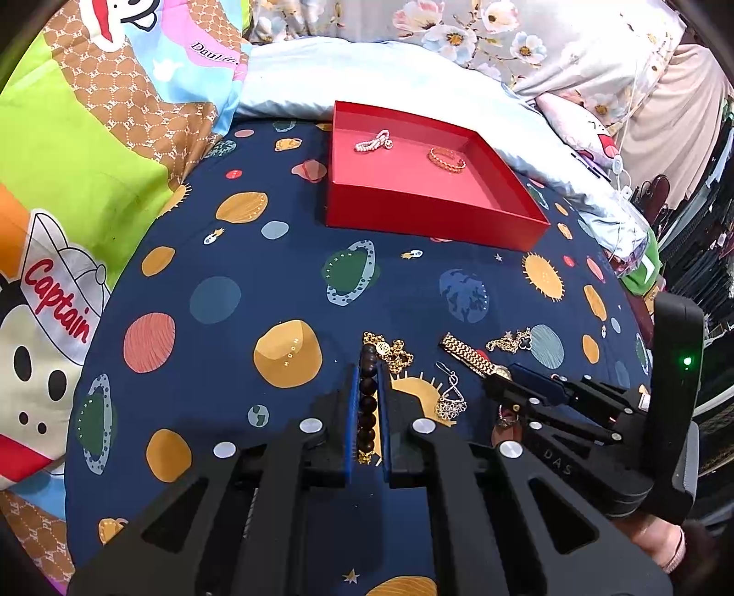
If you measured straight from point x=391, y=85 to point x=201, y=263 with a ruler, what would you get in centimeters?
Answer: 56
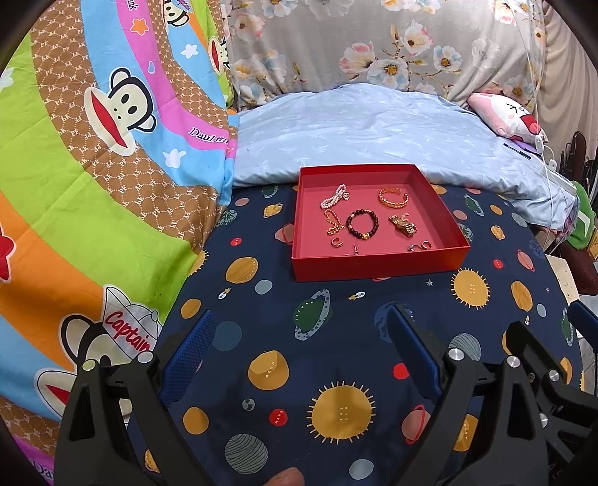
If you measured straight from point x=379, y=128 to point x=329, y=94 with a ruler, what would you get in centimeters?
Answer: 51
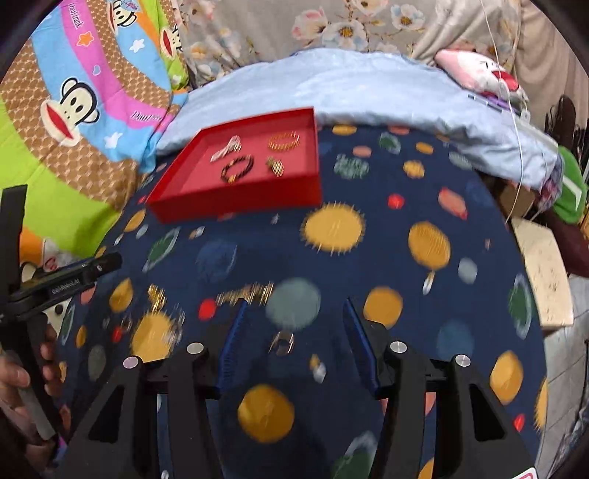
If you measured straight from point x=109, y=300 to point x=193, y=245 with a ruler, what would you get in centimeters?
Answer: 16
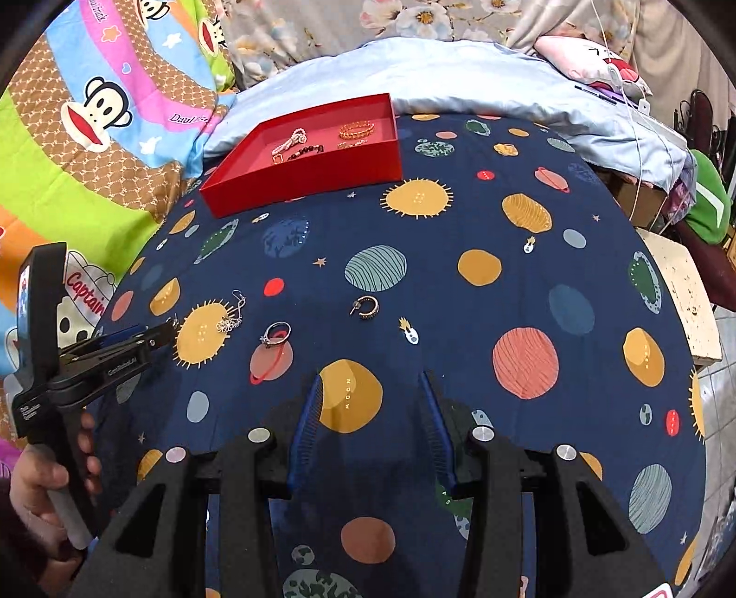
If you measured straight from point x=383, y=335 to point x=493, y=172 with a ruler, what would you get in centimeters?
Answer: 23
